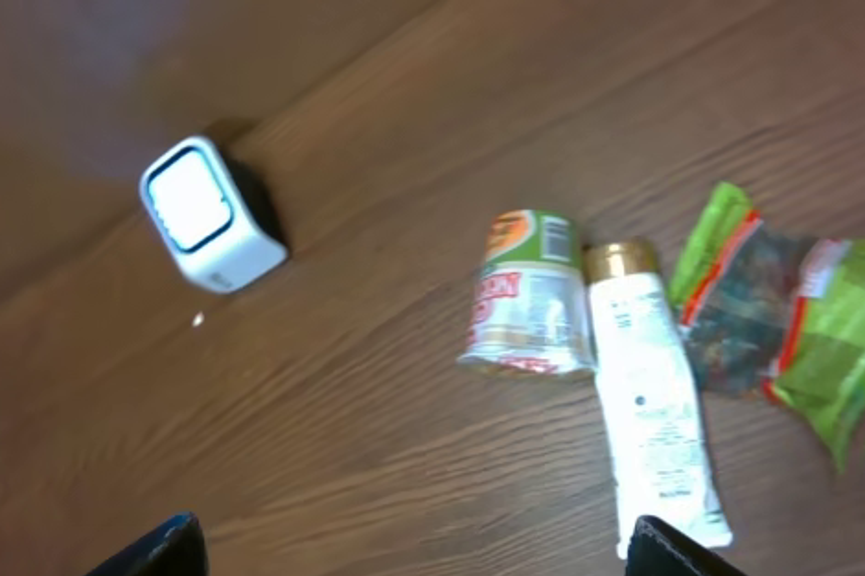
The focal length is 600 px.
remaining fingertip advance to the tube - 262 millimeters
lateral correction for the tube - right 159 millimeters
